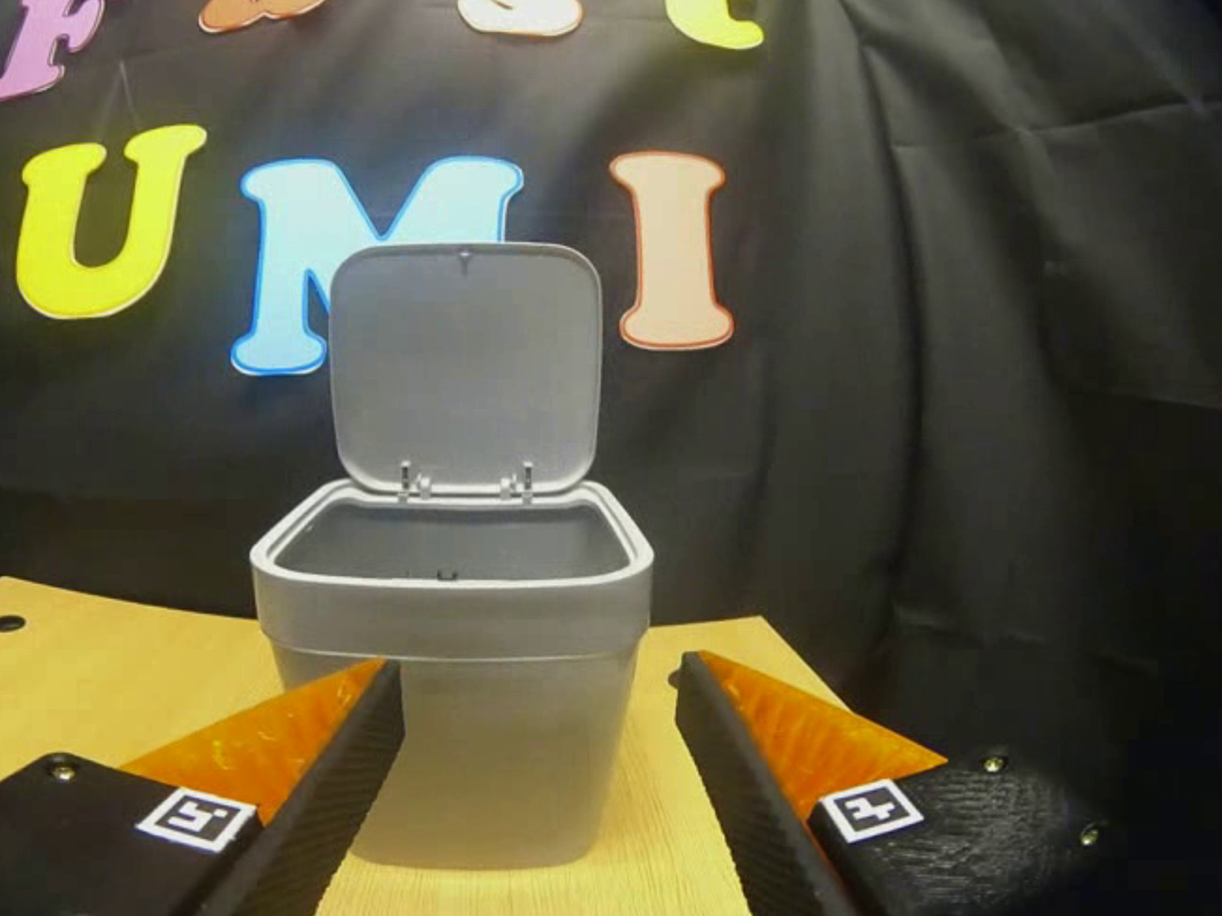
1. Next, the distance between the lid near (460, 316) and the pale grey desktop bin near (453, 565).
212 mm
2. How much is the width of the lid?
198 mm
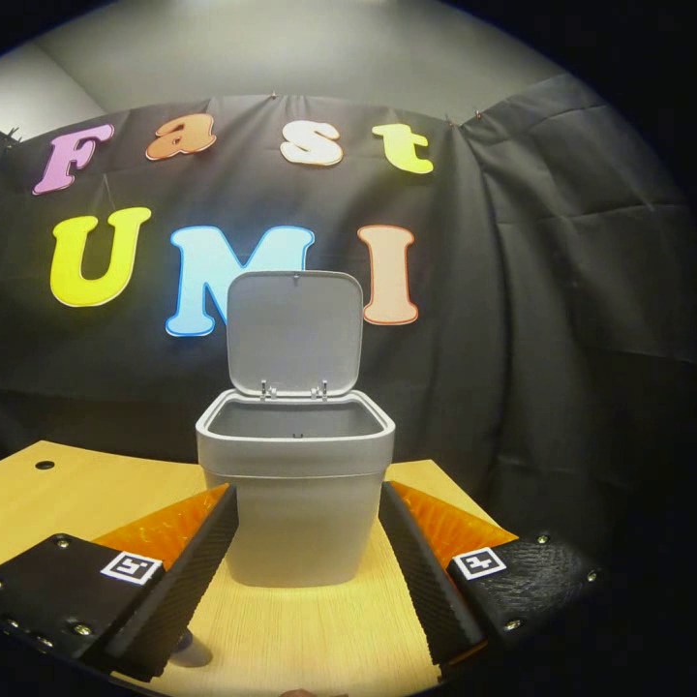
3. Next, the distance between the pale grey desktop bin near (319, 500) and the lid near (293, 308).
285 mm
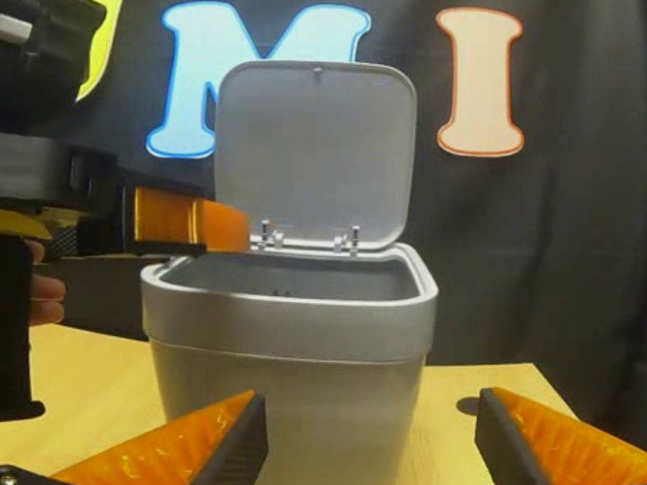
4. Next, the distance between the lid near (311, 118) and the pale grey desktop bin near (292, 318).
242 mm
